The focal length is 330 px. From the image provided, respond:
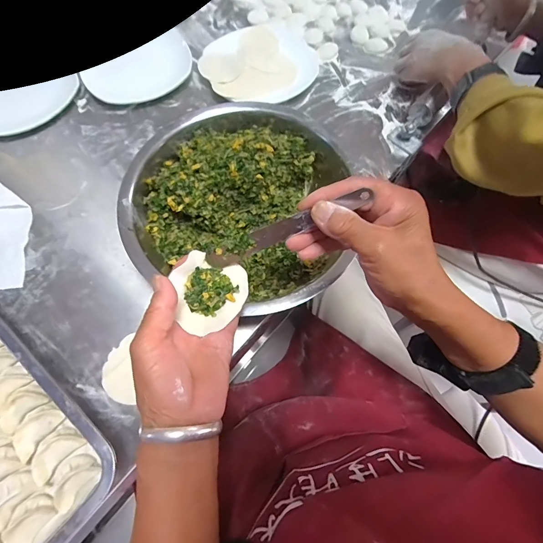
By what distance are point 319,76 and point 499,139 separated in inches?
13.02

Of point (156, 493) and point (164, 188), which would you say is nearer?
point (156, 493)

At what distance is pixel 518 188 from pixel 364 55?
1.281 ft

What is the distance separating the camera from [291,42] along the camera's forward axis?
0.598m

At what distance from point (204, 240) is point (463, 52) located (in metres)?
0.424

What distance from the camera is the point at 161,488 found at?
222mm

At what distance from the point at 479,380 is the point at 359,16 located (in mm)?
696

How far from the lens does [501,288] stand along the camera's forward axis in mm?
579

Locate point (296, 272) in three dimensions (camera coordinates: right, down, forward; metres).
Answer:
(0.032, 0.001, 0.423)

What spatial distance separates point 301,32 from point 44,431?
28.72 inches

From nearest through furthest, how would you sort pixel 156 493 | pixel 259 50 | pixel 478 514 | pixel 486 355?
pixel 478 514 < pixel 156 493 < pixel 486 355 < pixel 259 50

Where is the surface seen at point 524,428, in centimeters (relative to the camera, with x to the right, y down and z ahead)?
(20.6, 12.8, 27.2)

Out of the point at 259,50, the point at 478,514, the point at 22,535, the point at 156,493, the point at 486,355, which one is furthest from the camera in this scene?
the point at 259,50

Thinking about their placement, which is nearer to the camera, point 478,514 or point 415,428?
point 478,514

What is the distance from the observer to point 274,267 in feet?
1.414

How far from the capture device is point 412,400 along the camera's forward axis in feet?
1.420

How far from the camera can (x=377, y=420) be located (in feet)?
1.375

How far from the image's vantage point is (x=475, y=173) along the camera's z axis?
0.417m

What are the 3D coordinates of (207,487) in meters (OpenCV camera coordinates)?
(-0.045, 0.153, 0.236)

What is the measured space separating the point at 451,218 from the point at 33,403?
0.645m

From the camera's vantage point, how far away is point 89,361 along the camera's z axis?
1.342 feet

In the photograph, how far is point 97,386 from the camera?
0.398m

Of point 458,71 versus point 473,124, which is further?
point 458,71
